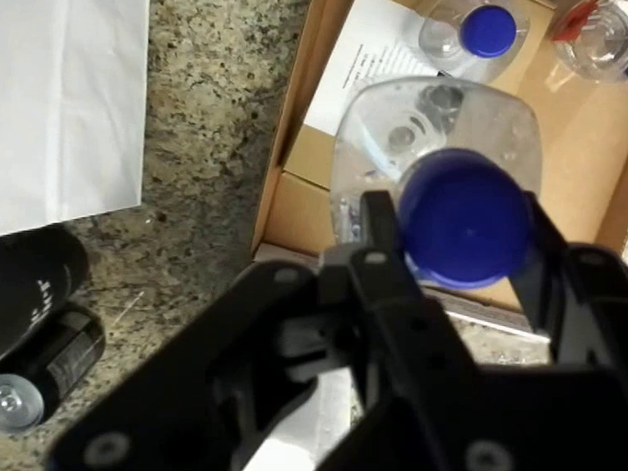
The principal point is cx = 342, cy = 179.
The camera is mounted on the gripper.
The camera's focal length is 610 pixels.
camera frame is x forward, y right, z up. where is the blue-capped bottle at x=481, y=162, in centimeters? (15.6, 3.5, 0.4)
